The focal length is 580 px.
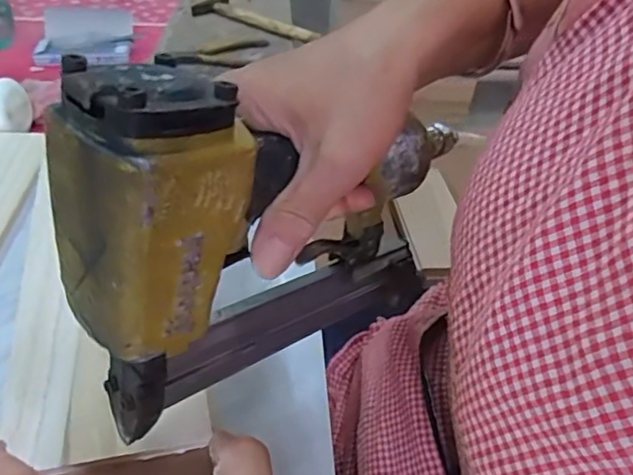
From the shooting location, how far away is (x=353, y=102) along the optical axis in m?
0.24

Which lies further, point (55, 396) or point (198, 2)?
point (198, 2)

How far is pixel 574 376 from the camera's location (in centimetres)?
15.3

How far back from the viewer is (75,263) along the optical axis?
0.693 ft

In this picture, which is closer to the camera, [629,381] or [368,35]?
[629,381]

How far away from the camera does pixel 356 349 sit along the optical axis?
47.3cm

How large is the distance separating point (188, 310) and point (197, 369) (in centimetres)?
6.1

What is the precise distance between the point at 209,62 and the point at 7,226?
42.1cm

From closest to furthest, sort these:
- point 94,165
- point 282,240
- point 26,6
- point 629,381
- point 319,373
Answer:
point 629,381 < point 94,165 < point 282,240 < point 319,373 < point 26,6

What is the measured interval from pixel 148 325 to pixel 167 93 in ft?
0.27

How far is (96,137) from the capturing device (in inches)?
7.13

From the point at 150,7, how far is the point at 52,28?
0.22 m

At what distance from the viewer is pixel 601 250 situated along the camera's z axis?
0.517 feet

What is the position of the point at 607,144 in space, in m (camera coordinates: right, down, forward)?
(0.082, -0.026, 0.165)

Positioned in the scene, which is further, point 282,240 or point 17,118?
point 17,118

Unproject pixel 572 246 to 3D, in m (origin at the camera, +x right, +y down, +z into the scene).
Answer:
(0.072, 0.002, 0.165)

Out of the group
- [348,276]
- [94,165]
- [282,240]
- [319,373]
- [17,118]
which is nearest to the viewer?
[94,165]

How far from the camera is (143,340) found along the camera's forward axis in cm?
21.5

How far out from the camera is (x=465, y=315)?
210 mm

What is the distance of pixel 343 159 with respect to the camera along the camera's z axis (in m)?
0.24

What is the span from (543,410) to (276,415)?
0.23 m

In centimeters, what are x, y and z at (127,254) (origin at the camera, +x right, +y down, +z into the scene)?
(-6.2, 0.6, 19.1)
